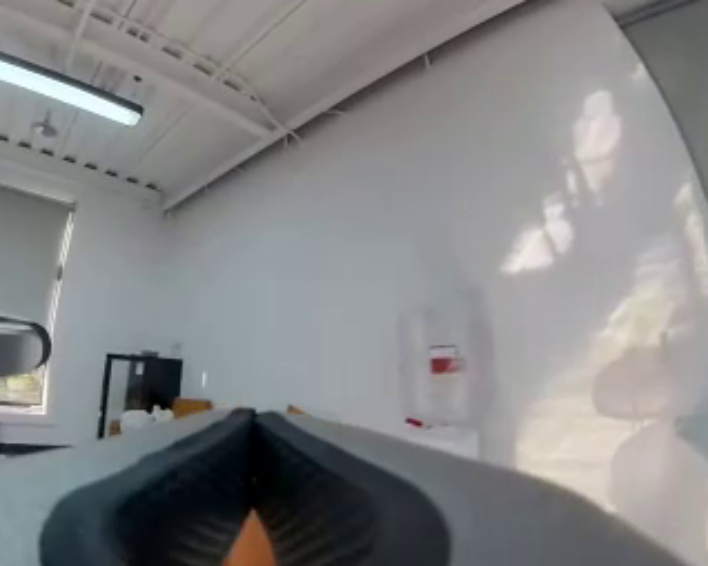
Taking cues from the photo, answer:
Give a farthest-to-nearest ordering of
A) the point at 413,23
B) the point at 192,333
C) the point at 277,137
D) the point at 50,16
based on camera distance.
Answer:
the point at 192,333 → the point at 277,137 → the point at 413,23 → the point at 50,16

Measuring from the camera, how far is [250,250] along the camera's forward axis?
257.3 centimetres

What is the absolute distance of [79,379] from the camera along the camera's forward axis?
2.606 m

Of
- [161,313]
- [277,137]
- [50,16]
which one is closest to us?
[50,16]

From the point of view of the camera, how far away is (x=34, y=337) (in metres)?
0.114

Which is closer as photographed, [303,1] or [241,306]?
[303,1]

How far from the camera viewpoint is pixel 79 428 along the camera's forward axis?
2.536 meters

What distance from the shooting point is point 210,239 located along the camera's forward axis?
9.616 ft

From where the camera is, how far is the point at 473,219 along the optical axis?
166.5 centimetres

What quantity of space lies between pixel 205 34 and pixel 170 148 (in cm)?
139.6

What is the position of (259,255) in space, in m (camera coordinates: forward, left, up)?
(2.495, 0.718, 0.211)

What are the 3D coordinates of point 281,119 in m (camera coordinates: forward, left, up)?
(2.393, 0.515, 1.285)

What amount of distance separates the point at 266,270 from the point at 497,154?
1685 millimetres

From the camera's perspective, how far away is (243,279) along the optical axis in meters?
2.552

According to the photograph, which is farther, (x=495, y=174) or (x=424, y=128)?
(x=424, y=128)

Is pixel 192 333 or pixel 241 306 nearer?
pixel 241 306

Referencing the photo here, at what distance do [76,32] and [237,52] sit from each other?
1018 mm

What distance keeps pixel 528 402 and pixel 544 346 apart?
0.237 m

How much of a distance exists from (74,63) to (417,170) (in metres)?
2.421

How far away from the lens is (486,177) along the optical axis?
5.411ft

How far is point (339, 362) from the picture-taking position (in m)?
1.966

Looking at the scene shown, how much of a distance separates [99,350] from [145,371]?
860 mm

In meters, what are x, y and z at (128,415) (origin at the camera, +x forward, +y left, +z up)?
(2.278, 1.789, -1.177)
